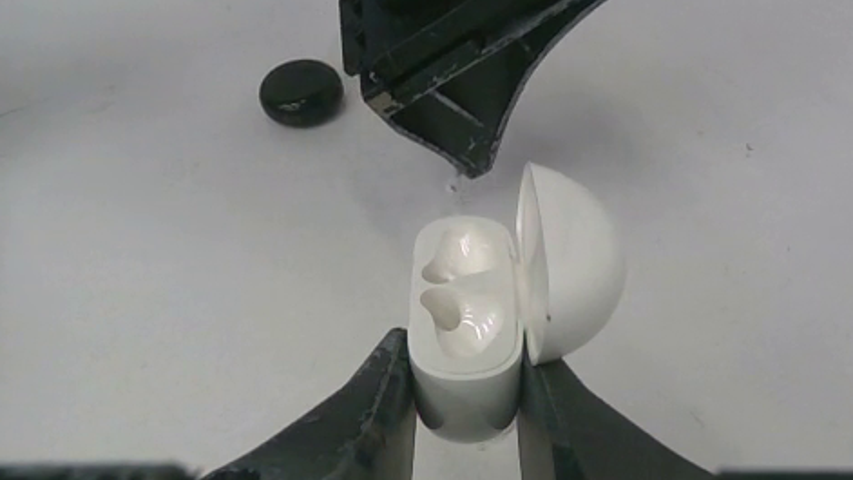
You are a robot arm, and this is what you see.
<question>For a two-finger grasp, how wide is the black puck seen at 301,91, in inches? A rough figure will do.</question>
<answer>About 2 in.</answer>
